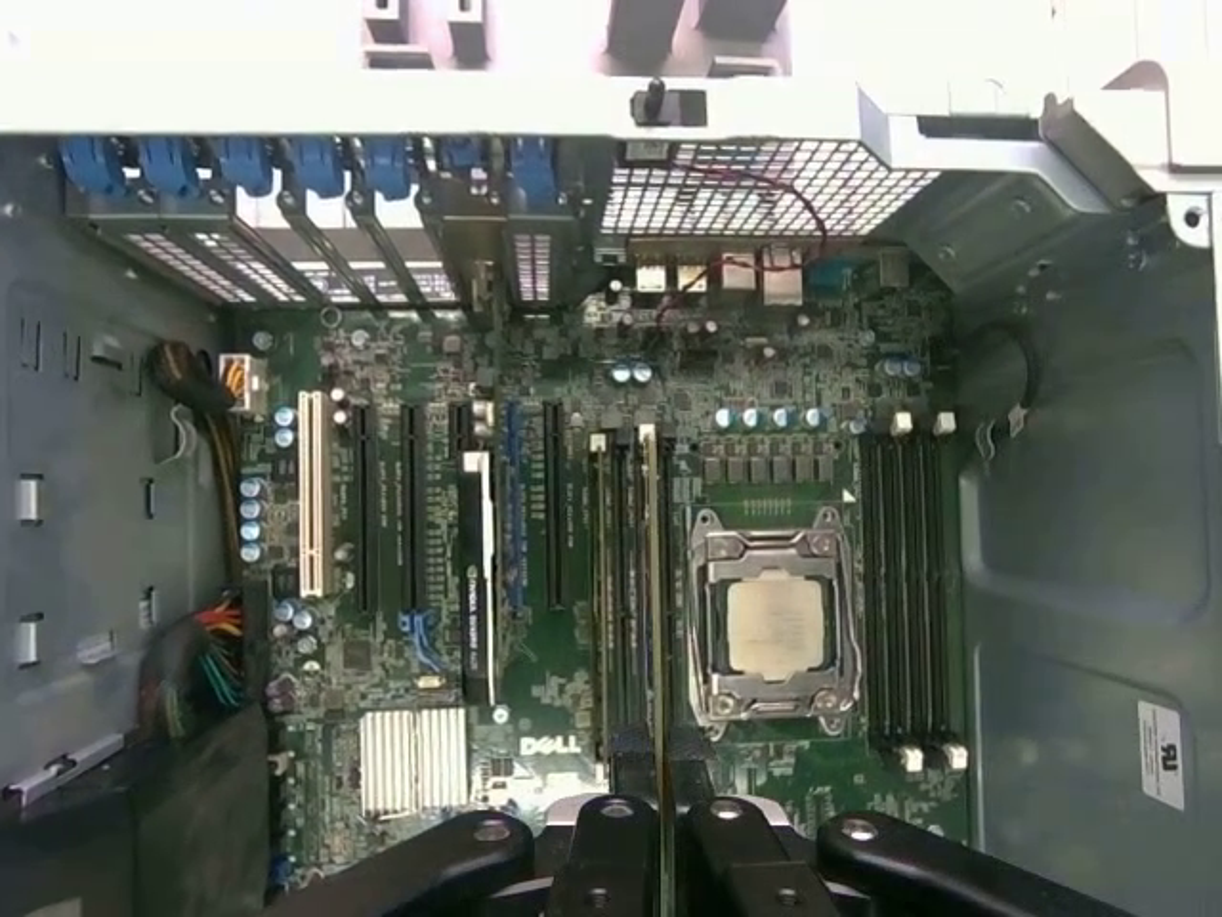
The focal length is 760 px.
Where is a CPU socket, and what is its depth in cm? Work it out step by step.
Position in the image: (774, 650)
Edge pixels: (770, 531), (776, 717)
Apparent size = √((776 - 770)² + (717 - 531)²) = 186 px
Physical size ≈ 8.2 cm
Depth = focal length · physical size / apparent size = 760 · 8.2 / 186 = 33.5 cm
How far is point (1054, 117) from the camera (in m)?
0.211
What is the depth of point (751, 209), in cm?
27.0
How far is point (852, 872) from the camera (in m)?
0.104
